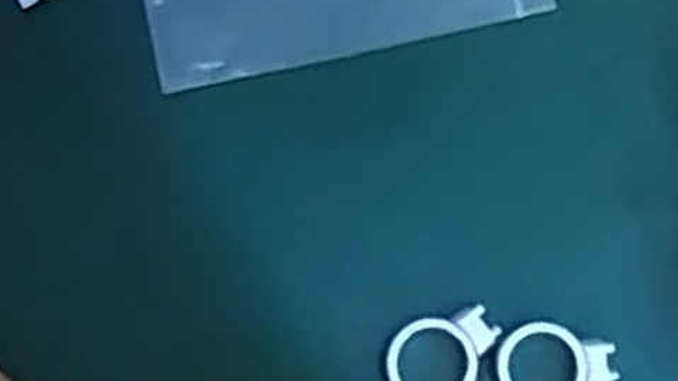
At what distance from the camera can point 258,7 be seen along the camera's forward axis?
13.63 inches

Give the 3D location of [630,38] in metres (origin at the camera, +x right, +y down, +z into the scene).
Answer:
(0.091, -0.047, 0.343)

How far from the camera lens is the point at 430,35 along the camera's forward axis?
34.7 centimetres

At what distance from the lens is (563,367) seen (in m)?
0.317

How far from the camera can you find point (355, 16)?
0.346 metres

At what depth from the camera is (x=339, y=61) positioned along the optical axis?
34.6cm

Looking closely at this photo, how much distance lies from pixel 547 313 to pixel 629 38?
0.091 meters

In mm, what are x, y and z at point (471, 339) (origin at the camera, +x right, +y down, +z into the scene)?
(38, 42, 318)

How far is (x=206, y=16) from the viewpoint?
0.346 m

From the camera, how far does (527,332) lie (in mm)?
318

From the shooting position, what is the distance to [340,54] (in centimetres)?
34.6

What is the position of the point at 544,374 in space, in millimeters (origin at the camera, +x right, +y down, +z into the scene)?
(58, 52, 317)

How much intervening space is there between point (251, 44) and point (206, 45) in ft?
0.045

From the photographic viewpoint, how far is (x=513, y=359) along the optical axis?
31.7 centimetres
